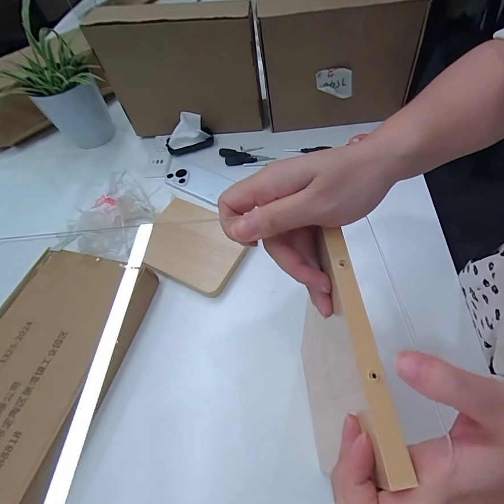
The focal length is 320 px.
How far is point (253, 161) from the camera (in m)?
0.73
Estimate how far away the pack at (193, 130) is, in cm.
76.6
